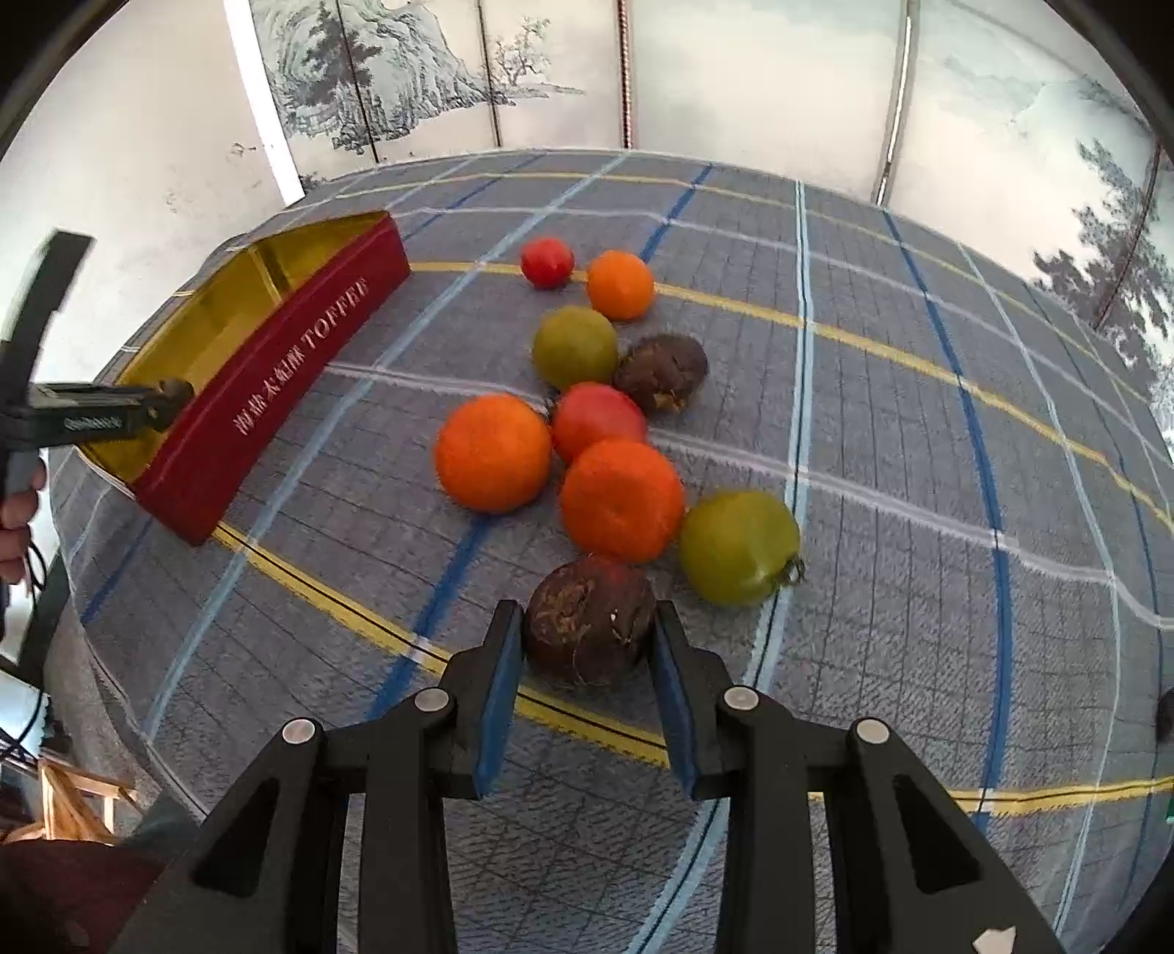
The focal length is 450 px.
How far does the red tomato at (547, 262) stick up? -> 2.5 cm
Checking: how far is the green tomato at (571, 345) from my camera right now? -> 16.9 cm
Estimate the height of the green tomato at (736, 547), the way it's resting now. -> 3.1 cm
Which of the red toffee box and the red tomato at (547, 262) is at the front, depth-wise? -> The red toffee box
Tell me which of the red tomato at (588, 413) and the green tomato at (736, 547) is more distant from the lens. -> The red tomato
